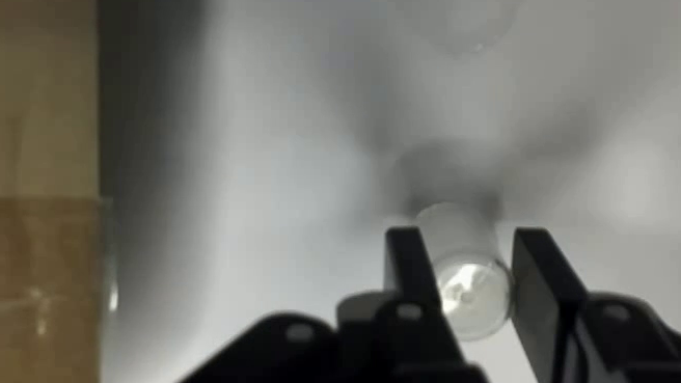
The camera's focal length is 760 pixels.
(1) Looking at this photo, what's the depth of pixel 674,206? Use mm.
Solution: approx. 188 millimetres
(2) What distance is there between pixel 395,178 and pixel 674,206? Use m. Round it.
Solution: approx. 0.07 metres
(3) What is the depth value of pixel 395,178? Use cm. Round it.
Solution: approx. 19 centimetres
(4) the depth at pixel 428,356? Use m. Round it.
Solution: approx. 0.11 metres
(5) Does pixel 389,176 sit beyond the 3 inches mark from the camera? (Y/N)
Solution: Y
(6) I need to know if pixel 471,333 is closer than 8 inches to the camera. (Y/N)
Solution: Y
